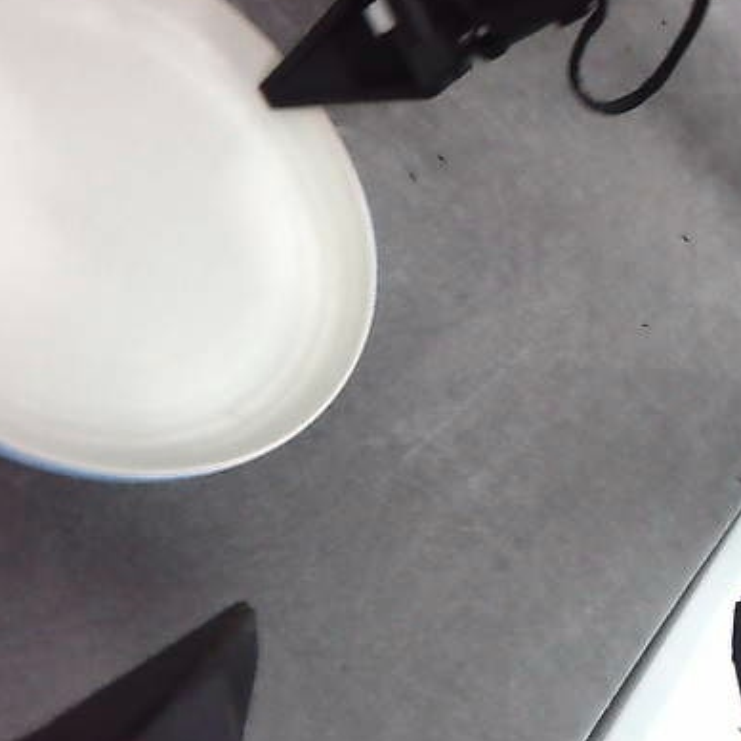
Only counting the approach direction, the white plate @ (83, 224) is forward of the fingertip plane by 0.205 meters.
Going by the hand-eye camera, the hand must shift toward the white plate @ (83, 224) up.
